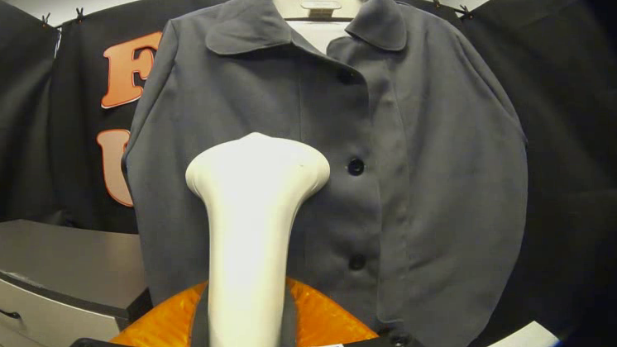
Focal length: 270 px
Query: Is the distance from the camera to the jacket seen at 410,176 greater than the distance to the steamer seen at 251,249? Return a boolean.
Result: true
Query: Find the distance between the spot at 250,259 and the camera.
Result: 11.6 centimeters
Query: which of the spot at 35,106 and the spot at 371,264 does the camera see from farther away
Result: the spot at 35,106
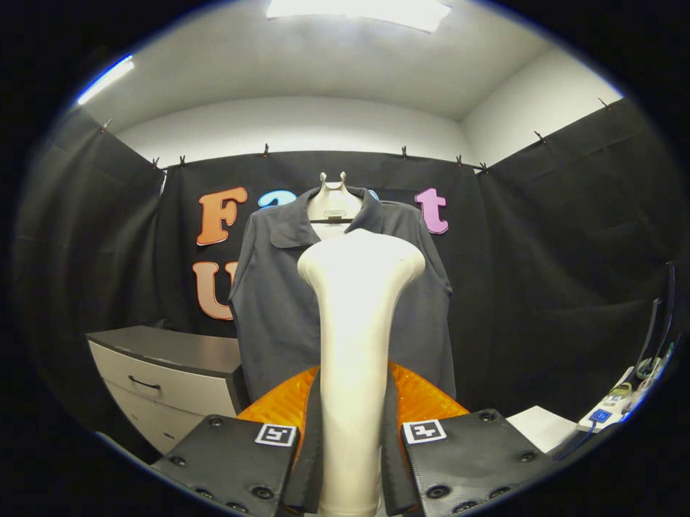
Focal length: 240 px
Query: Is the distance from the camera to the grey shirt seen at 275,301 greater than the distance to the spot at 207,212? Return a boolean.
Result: false
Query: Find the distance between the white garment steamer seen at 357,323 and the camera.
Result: 12.3 centimeters
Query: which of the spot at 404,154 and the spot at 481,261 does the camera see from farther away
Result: the spot at 404,154
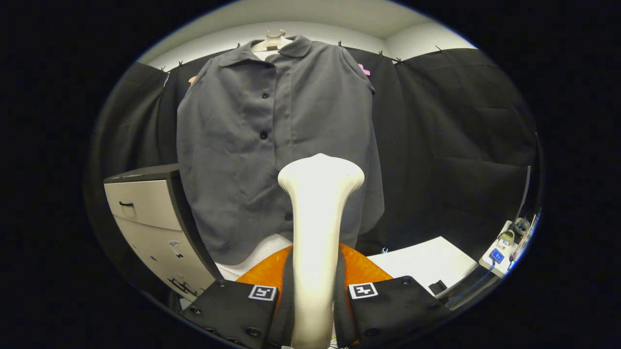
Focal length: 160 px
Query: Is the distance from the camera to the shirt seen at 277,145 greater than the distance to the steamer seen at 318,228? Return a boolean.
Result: true
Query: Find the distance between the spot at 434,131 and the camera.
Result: 76.4 centimeters
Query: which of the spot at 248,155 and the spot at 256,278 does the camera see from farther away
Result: the spot at 248,155
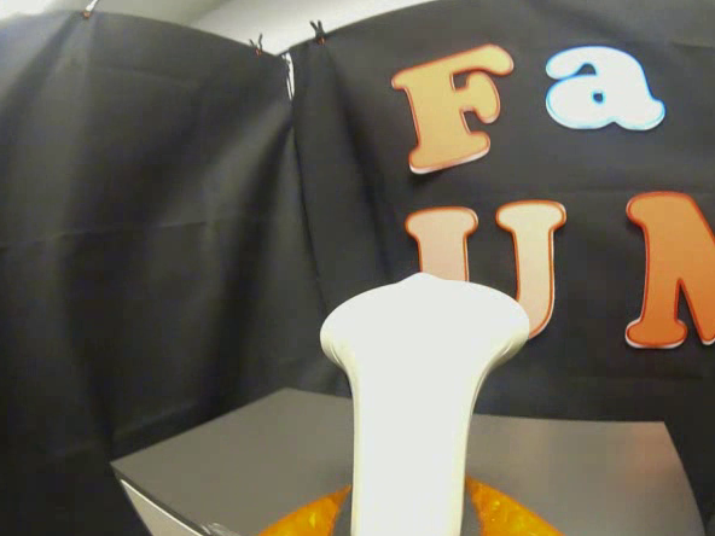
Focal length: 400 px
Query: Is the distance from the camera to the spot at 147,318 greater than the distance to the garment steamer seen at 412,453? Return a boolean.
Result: true
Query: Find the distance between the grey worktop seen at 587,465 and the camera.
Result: 26.4 centimeters
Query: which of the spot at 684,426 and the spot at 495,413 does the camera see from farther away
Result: the spot at 495,413
